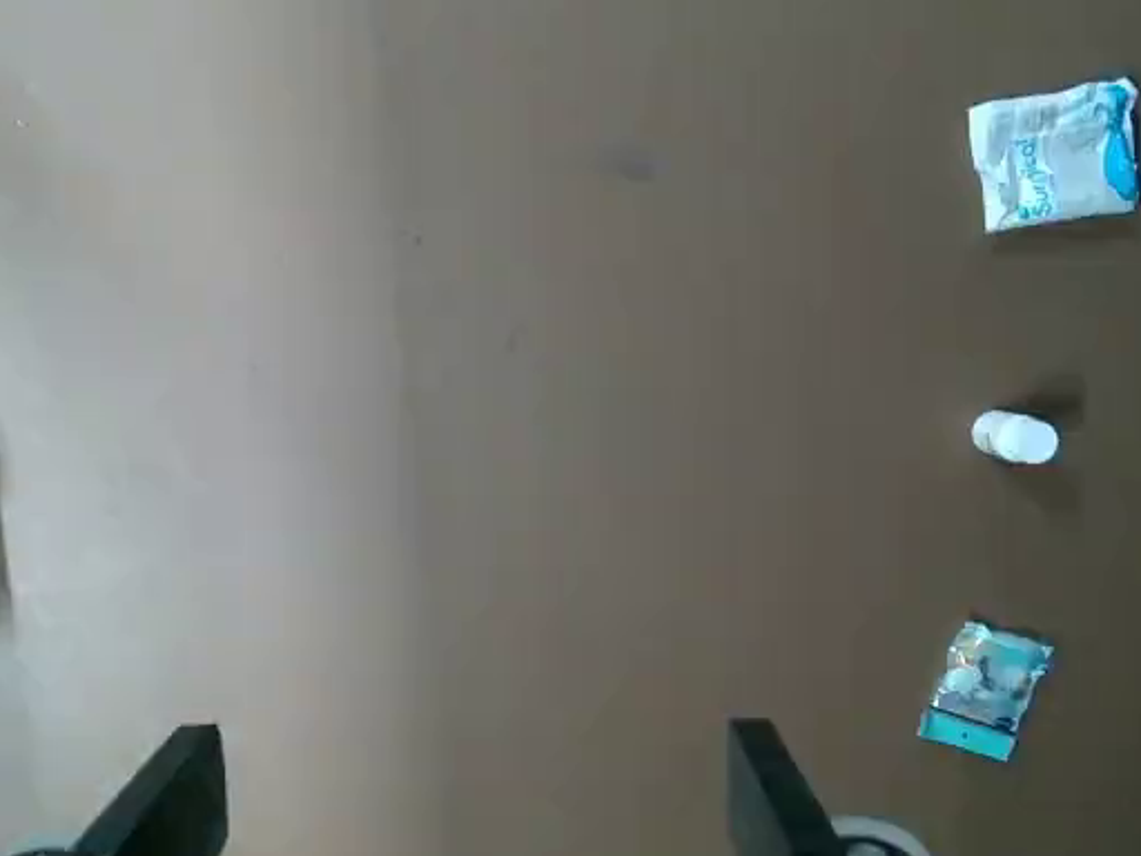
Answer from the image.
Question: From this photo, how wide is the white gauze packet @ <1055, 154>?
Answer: 10.7 cm

